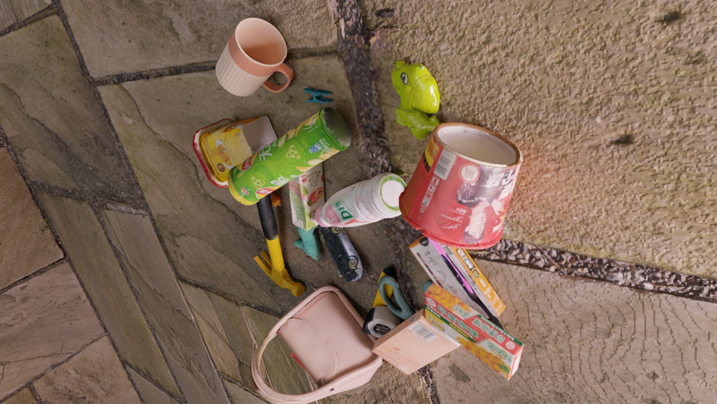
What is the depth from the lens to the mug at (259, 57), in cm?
82.8
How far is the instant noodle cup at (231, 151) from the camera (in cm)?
93.9
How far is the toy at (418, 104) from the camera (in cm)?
67.5
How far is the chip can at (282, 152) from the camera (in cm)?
82.0
